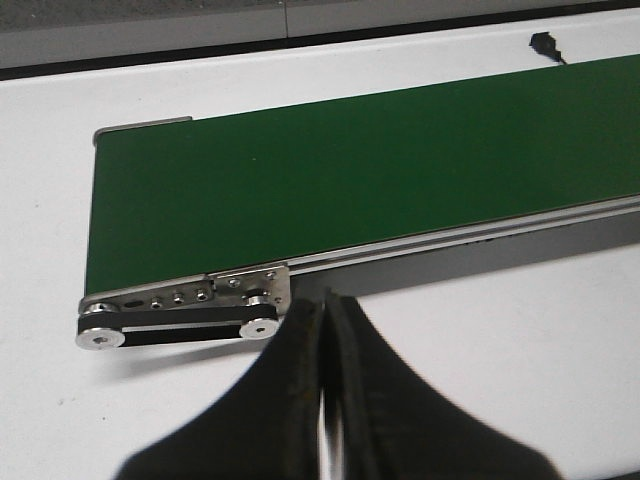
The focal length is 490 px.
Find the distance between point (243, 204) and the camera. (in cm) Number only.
35.1
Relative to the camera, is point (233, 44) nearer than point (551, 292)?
no
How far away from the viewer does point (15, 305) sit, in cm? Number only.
38.1
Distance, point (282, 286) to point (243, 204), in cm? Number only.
6.5
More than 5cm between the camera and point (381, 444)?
yes
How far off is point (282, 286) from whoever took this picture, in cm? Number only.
34.0
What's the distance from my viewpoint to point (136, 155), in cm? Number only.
38.0
